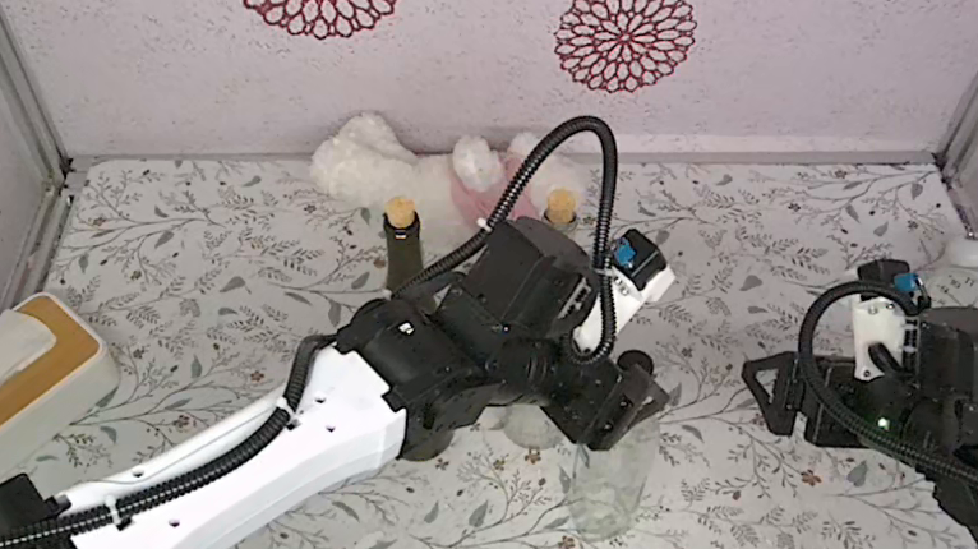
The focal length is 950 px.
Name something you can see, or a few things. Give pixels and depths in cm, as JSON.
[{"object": "dark green wine bottle", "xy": [404, 241], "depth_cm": 74.4}, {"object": "white tissue sheet", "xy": [1, 346], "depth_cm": 98.9}]
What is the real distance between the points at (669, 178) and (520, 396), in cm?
65.8
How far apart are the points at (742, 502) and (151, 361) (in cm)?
64.1
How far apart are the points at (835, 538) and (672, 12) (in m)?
0.608
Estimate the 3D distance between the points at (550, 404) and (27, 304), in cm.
63.5
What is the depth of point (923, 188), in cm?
121.6
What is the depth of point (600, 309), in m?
0.646
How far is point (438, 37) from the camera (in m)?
1.144
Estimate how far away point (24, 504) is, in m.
0.449
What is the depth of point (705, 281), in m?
1.119
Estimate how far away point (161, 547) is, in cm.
44.8
